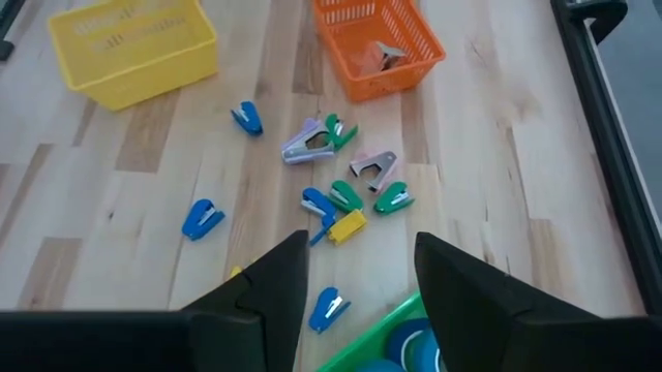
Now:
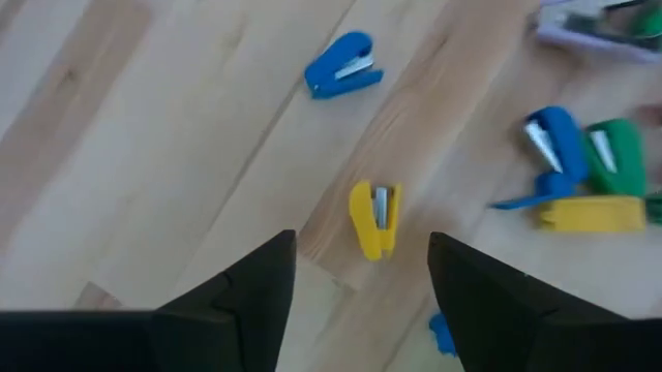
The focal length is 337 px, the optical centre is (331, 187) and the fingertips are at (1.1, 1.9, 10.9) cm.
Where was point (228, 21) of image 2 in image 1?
[129, 225]
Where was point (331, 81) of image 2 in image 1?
[198, 227]
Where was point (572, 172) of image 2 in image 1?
[329, 211]
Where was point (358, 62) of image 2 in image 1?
[208, 213]
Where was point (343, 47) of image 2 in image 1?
[197, 209]
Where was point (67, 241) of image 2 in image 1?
out of view
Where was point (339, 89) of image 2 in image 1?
[205, 229]
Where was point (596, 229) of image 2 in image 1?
[351, 231]
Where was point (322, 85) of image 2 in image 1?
[194, 232]
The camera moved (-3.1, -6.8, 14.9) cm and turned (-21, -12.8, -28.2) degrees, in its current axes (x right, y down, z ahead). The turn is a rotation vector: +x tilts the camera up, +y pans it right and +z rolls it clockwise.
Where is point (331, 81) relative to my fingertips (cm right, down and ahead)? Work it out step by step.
In image 1: (198, 227)
Lens distortion: small, but the shift is too small to rely on once the turn is undone
Depth by eye ~ 17.1 cm
Right of the camera = (x - centre x) * depth / focal length = (331 - 331) * 17.1 / 337 = 0.0 cm
Down from the camera = (y - centre y) * depth / focal length = (81 - 187) * 17.1 / 337 = -5.4 cm
From the fingertips = (right, down, depth) - fingertips = (0.0, -5.4, 17.1) - (1.1, 1.9, 10.9) = (-1.1, -7.3, 6.2) cm
Between the fingers? no
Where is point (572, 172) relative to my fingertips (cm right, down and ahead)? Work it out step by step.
In image 1: (329, 211)
Lens distortion: small
Without the rotation = (329, 211) rotated by (21, 12.8, 28.2) degrees = (424, 104)
Parallax in x = 424 - 572 = -148 px
Pixels from centre = 424 - 331 = 93 px
Depth = (focal length * move right - pixels from centre * move ahead) / parallax = (337 * (-3.1) - 93 * 14.9) / (-148) = (-1044.7 - 1385.7) / (-148) = -2430.4 / (-148) = 16.4 cm
Right of the camera ~ 11.9 cm
Down from the camera ~ -0.8 cm
From the fingertips = (right, down, depth) - fingertips = (11.9, -0.8, 16.4) - (1.1, 1.9, 10.9) = (10.8, -2.7, 5.5) cm
Between the fingers? no
